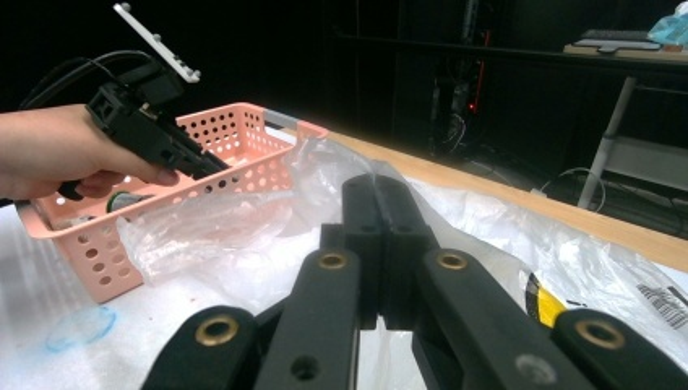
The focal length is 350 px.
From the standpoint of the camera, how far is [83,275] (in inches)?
11.10

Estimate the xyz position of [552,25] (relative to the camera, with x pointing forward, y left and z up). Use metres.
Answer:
(1.632, -0.975, 0.790)

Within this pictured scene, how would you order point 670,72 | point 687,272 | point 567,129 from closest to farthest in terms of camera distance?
point 687,272
point 670,72
point 567,129

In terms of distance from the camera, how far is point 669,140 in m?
1.279

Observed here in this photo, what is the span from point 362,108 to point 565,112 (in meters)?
0.905

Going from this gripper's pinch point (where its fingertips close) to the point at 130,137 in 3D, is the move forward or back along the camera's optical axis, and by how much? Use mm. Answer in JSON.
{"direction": "forward", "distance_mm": 177}

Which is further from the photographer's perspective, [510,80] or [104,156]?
[510,80]

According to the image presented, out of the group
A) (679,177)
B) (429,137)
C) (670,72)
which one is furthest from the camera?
(429,137)

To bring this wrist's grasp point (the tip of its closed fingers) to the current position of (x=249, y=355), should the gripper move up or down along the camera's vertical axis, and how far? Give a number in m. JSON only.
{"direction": "down", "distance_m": 0.018}

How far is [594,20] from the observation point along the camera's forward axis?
149.2cm

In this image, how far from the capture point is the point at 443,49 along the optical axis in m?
1.078

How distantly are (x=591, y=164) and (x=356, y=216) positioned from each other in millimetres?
1789

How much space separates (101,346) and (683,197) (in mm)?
2099

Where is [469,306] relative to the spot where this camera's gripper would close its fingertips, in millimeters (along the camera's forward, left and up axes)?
(-54, -12, -12)

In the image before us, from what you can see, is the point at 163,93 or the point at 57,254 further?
the point at 57,254

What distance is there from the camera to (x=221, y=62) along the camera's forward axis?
3.749ft

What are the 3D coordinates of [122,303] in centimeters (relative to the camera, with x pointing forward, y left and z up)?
(30.4, 19.2, -9.4)

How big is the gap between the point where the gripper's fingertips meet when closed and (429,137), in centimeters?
179.7

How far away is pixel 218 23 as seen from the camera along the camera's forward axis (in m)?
1.098

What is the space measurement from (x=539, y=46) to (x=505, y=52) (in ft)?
3.173

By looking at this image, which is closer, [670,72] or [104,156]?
[104,156]

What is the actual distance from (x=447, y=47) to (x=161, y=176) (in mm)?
983

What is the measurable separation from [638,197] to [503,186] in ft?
5.422

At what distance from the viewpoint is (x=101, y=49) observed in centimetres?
88.2

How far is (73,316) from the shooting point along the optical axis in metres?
0.293

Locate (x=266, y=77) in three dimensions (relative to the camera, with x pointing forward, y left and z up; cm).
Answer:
(128.8, 27.9, 42.9)

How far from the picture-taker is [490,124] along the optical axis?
6.317 ft
